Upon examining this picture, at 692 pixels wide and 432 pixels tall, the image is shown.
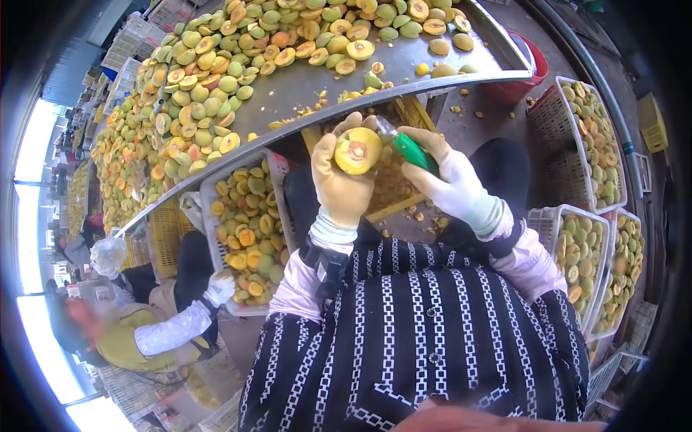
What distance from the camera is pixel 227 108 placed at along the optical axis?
0.51 meters

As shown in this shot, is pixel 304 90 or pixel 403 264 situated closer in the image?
pixel 403 264

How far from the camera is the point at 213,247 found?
728 millimetres

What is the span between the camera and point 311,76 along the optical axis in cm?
49.0

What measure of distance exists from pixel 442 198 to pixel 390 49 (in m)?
0.46

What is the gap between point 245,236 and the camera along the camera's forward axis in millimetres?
724

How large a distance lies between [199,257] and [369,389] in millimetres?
757

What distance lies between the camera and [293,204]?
47.4cm

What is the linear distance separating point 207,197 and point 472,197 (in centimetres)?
84.4

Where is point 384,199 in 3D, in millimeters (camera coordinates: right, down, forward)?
(149, -62, 794)

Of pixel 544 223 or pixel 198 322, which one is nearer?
pixel 544 223

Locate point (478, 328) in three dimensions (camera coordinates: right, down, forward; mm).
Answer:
(143, 119, 180)

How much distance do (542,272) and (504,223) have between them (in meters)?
0.11

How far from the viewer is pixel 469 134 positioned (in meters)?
0.76

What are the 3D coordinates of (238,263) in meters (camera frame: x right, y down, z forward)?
(-0.367, 0.162, 0.699)

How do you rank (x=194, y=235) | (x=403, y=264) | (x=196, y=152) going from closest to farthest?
(x=403, y=264)
(x=196, y=152)
(x=194, y=235)

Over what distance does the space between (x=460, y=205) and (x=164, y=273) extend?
1.42 meters

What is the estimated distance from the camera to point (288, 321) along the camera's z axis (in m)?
0.27

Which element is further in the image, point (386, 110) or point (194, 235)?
point (386, 110)

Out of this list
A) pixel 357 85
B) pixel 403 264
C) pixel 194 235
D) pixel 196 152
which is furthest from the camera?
pixel 194 235

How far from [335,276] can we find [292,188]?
266 millimetres

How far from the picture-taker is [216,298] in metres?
0.66

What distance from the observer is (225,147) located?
50.6 centimetres
